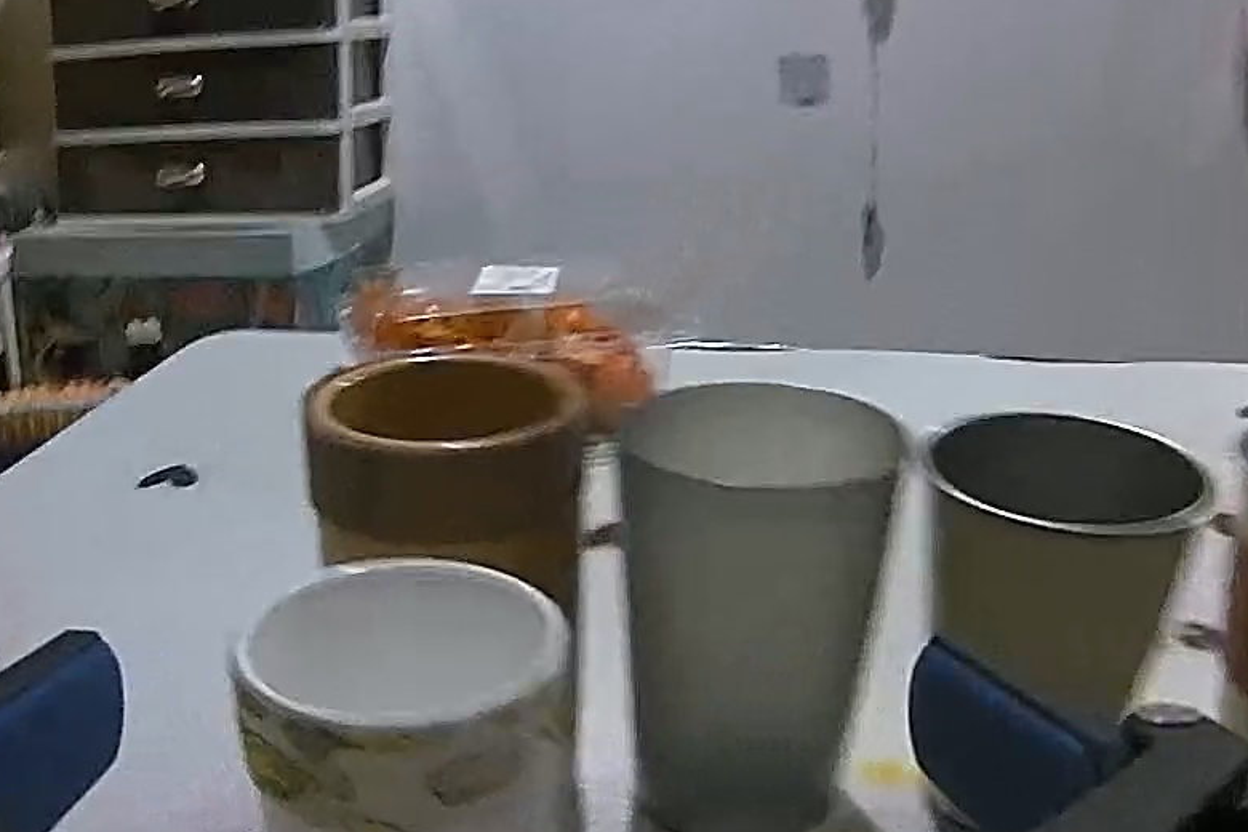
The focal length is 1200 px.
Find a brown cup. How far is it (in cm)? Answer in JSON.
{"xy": [444, 479], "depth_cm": 27.9}
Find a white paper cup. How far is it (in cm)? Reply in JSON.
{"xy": [402, 735], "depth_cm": 20.0}
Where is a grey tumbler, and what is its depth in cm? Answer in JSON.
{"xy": [748, 604], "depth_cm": 28.1}
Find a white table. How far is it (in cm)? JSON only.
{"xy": [132, 573], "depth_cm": 47.0}
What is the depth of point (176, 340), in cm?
117.4
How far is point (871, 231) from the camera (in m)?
1.308
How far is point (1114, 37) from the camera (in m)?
1.183
